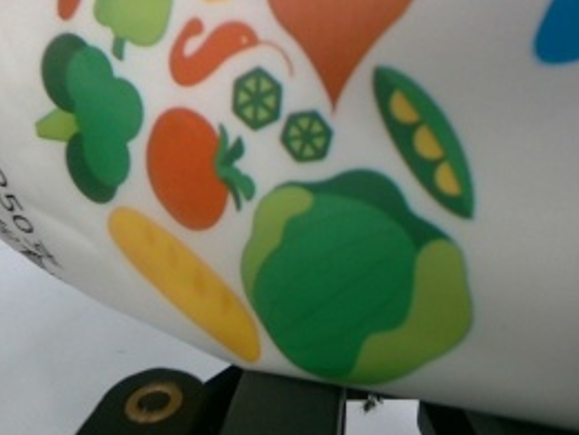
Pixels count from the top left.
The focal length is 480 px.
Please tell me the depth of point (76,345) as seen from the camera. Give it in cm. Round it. 23cm.
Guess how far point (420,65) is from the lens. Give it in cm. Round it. 5cm.
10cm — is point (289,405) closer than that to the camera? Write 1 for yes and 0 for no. 1
